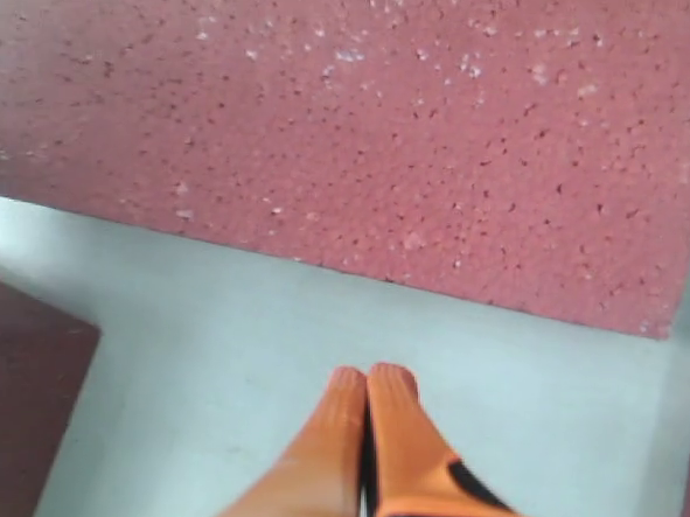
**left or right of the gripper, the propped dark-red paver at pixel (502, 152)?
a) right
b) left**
a

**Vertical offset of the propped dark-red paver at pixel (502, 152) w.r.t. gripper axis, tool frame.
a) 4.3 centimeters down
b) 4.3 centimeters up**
b

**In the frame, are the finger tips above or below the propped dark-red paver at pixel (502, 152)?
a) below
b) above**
a

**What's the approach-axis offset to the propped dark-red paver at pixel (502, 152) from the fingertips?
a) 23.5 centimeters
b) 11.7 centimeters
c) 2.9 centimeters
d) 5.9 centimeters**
d

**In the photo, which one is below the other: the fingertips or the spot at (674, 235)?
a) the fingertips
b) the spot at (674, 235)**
a

